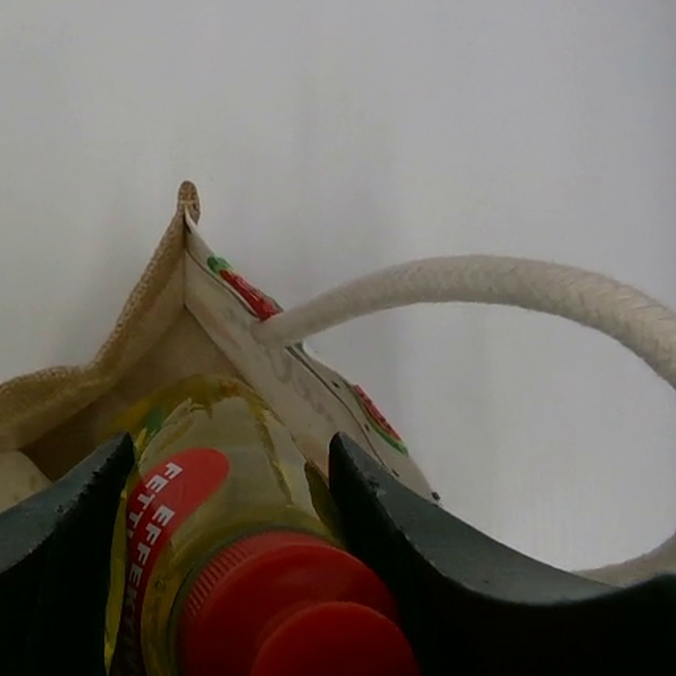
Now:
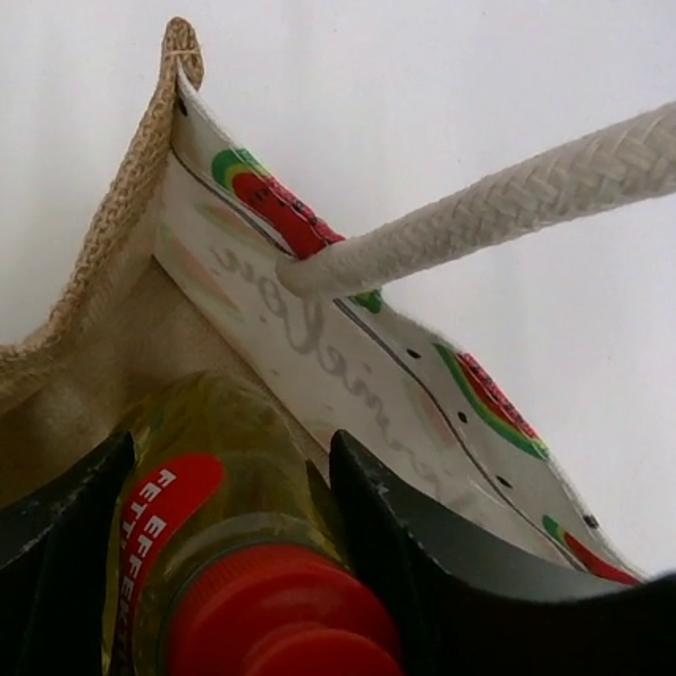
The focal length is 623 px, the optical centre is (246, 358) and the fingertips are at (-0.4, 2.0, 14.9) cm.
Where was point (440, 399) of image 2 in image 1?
[356, 416]
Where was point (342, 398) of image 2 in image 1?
[313, 416]
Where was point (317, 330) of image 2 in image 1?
[289, 367]
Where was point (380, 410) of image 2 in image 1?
[335, 425]
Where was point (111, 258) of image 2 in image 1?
[140, 317]
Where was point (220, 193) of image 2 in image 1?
[216, 277]
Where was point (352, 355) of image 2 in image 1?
[310, 385]
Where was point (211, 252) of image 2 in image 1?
[219, 308]
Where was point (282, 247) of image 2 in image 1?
[252, 312]
